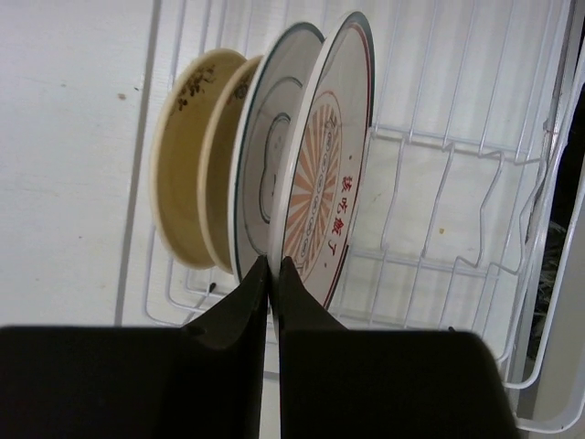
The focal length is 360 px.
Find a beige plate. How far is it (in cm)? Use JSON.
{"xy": [184, 118], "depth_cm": 20.9}
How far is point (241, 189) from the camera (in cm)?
16.0
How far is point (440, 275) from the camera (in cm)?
33.8
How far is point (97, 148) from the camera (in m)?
0.334
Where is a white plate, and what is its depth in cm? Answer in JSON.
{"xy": [320, 174], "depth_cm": 18.5}
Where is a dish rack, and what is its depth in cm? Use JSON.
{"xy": [468, 136], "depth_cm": 32.3}
